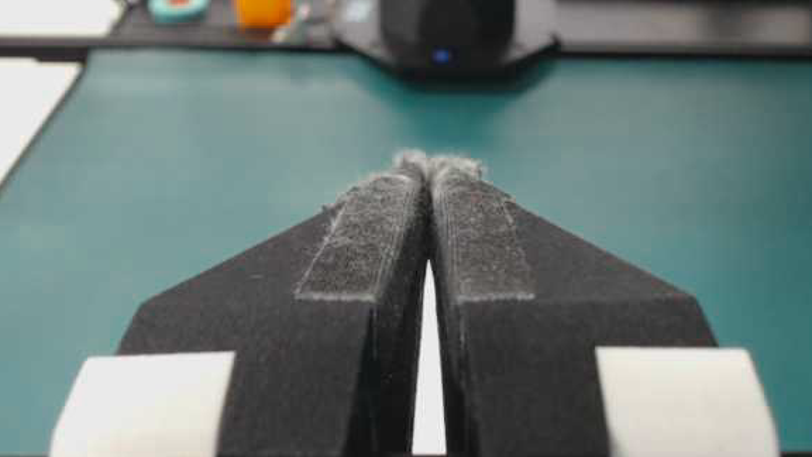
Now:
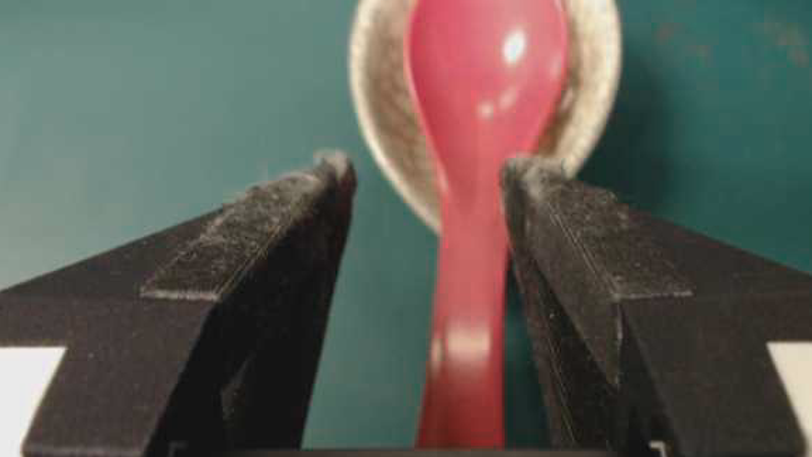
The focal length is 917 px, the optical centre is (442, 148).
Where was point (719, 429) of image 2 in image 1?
on the gripper
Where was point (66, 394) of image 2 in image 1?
on the gripper
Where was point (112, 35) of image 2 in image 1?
out of view
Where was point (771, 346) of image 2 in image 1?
on the gripper
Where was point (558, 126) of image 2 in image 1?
out of view
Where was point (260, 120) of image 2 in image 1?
out of view
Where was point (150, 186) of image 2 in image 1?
out of view
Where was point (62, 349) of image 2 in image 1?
on the gripper
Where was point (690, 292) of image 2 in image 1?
on the gripper
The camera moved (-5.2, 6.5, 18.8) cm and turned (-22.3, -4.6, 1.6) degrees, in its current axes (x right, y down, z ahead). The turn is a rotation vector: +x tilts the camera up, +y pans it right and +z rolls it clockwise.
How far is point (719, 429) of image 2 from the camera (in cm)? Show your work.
Match in image 1: it moves with the camera, so can't triangulate
Depth ≈ 7.3 cm
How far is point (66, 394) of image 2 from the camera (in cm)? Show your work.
Match in image 1: it moves with the camera, so can't triangulate
Depth ≈ 7.7 cm
